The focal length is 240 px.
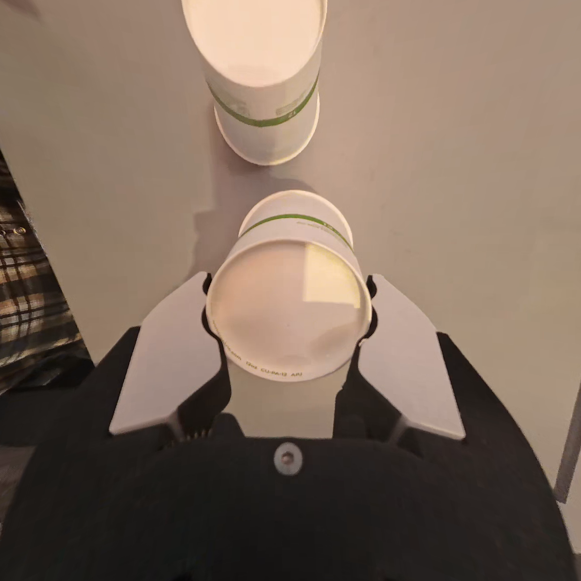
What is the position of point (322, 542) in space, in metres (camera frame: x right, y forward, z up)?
(0.005, 0.039, -0.041)

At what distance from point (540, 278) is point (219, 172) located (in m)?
0.353

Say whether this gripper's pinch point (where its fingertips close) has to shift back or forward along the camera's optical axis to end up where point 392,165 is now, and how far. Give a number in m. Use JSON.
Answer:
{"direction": "forward", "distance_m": 0.083}

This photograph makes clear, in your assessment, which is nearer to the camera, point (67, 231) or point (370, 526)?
point (370, 526)

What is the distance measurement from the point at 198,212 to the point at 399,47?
0.220 m

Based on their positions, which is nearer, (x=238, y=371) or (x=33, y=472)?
(x=33, y=472)

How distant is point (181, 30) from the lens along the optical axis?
19.1cm

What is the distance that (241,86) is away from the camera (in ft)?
0.376

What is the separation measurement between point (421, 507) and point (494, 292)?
0.304m

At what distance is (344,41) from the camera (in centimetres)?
19.9

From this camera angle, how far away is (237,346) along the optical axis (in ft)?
0.322

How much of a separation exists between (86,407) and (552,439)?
52.3 centimetres

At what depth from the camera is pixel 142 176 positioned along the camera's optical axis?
0.219 meters

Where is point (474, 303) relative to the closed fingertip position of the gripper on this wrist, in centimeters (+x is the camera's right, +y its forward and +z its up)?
(20.4, 12.7, -2.3)

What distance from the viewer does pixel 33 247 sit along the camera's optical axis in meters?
0.299

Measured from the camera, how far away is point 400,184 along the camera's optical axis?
0.232 meters

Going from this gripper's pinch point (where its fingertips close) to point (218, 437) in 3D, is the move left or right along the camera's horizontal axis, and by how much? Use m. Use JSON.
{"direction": "left", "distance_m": 0.016}

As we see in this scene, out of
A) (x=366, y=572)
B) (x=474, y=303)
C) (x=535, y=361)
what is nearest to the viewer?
(x=366, y=572)

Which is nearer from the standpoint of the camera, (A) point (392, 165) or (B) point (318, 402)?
(A) point (392, 165)

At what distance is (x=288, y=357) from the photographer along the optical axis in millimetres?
101

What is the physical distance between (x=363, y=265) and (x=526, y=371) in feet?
0.831

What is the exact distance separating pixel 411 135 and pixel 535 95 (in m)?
0.111

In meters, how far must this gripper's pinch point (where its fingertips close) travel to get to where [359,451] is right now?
0.103

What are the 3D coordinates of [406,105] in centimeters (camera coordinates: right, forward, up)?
(10.2, 21.3, 16.2)

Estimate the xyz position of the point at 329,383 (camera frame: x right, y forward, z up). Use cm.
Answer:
(4.7, 29.2, -11.1)

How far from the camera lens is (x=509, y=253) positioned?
256 millimetres

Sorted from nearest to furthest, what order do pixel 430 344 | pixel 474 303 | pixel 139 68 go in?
pixel 430 344, pixel 139 68, pixel 474 303
